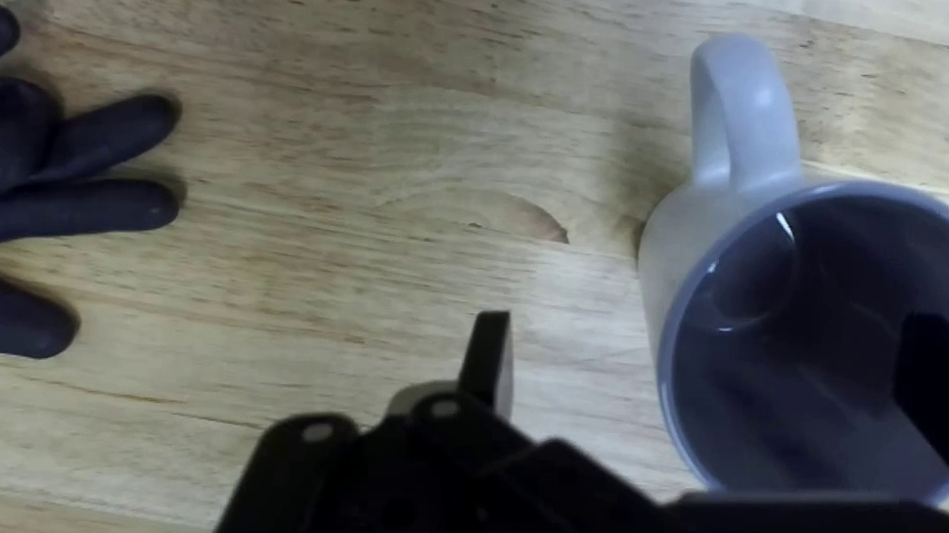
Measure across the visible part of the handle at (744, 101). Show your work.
Real size ≈ 3.9 cm
Edges: (743, 35), (746, 187)
Apparent size = √((746 − 743)² + (187 − 35)²) = 152 px
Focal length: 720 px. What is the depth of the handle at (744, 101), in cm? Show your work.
Distance = focal length × real size ÷ apparent size = 720 × 3.9 ÷ 152 = 18.5 cm
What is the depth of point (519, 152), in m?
0.280
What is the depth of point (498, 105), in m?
0.276
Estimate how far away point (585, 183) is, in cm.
28.3
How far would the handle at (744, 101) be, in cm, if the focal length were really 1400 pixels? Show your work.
Distance = focal length × real size ÷ apparent size = 1400 × 3.9 ÷ 152 = 35.9 cm
